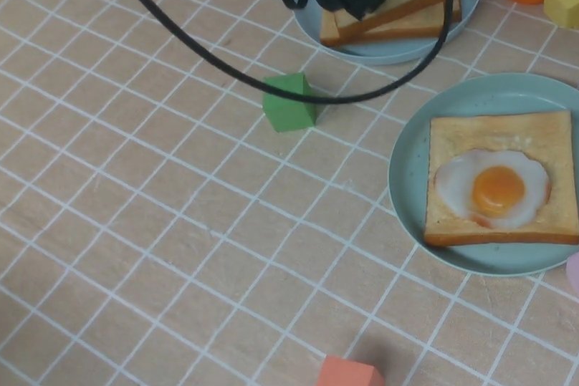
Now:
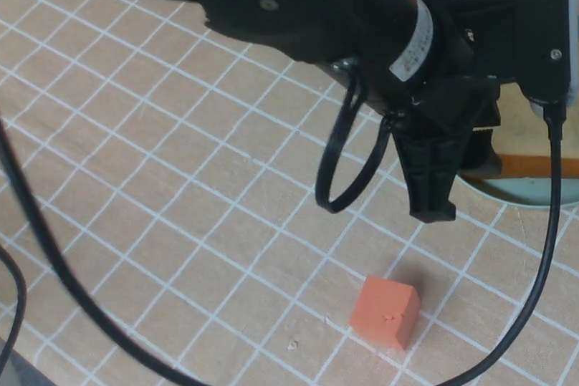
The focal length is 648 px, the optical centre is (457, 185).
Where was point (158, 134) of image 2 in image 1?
[113, 207]
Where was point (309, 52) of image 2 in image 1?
moved
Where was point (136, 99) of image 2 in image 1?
[91, 170]
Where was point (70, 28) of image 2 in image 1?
[24, 97]
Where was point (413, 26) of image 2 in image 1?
moved
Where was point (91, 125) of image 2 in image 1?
[44, 199]
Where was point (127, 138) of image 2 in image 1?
[81, 212]
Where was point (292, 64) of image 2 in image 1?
[253, 129]
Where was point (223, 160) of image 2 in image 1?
[180, 232]
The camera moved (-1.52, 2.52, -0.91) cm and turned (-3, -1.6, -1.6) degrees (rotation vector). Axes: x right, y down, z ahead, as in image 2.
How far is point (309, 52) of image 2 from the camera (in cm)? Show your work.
In image 1: it moved, so can't triangulate
Depth ≈ 29.0 cm
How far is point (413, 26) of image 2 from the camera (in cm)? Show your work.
In image 1: it moved, so can't triangulate
Depth ≈ 30.5 cm
